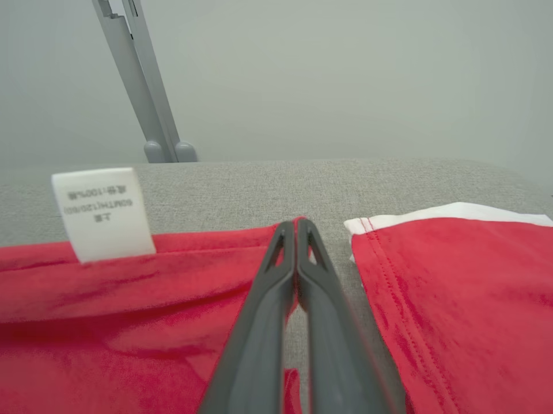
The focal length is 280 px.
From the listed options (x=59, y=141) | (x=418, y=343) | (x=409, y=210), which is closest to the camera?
(x=418, y=343)

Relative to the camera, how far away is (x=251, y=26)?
46.1 cm

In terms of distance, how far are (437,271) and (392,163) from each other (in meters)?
0.21

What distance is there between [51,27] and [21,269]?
53.4 centimetres

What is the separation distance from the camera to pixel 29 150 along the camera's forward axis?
641mm

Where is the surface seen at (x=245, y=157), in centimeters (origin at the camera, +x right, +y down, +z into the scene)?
(-6.7, -11.0, 63.0)

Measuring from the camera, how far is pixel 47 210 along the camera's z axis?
253 millimetres

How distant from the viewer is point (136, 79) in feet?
1.74

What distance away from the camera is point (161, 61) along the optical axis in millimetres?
500

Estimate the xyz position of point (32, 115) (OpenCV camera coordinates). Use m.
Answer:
(-0.509, -0.191, 0.584)

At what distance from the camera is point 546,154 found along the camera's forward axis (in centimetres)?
60.6

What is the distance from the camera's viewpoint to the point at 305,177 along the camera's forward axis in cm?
29.5

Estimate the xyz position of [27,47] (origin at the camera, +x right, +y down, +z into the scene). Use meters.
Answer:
(-0.447, -0.287, 0.494)

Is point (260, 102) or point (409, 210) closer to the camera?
point (409, 210)

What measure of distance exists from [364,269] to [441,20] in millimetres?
496

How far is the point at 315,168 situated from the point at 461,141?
0.46 metres

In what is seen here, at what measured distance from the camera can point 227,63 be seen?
500 millimetres

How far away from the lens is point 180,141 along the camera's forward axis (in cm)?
61.2

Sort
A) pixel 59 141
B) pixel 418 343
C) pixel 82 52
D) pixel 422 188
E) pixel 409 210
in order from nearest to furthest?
pixel 418 343
pixel 409 210
pixel 422 188
pixel 82 52
pixel 59 141

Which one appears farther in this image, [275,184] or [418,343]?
[275,184]

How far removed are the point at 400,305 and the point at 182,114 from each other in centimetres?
54.7

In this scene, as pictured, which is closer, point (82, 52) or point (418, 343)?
point (418, 343)

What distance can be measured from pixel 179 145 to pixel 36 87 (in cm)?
28.9
